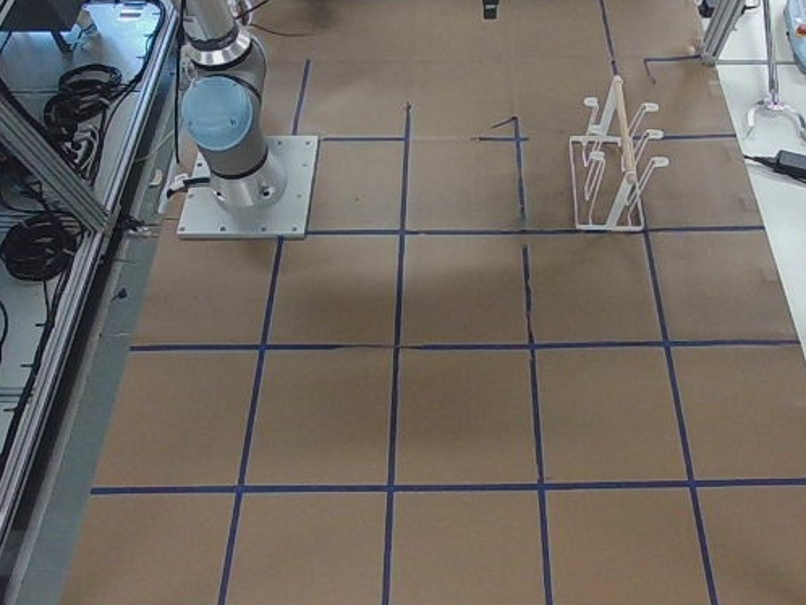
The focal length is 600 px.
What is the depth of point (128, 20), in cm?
248.6
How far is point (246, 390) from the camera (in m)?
1.027
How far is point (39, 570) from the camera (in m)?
1.612
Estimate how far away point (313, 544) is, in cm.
90.8
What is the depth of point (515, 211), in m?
1.202
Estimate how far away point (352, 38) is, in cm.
145.8
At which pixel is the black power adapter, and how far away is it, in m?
(789, 160), 1.332 m
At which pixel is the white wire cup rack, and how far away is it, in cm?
(612, 169), 123.4 cm
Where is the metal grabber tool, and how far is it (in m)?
(774, 102), 1.433 m
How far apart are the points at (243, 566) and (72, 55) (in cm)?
231.2
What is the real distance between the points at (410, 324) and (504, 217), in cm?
29.2
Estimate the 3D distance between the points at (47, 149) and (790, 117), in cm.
197.6
